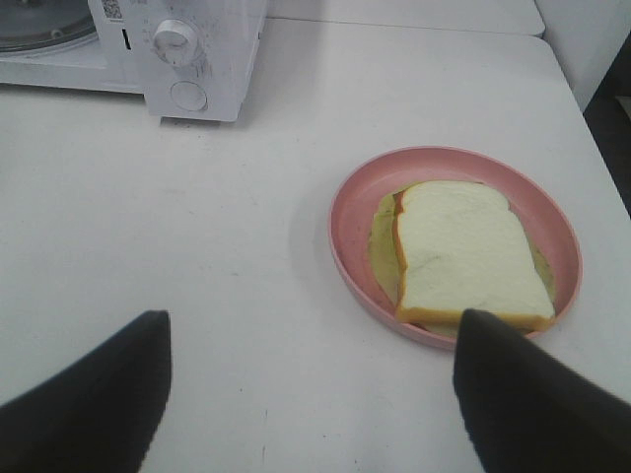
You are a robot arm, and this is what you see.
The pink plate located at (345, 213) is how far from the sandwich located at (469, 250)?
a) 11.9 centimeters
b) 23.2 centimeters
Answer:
a
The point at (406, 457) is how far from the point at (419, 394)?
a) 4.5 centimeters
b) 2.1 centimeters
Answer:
a
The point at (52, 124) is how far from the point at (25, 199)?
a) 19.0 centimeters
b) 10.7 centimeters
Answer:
b
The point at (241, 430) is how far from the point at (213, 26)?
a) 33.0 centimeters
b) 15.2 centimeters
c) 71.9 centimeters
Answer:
a
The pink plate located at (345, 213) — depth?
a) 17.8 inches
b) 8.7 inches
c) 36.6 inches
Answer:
a
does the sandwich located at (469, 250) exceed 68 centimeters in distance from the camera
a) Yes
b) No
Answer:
b
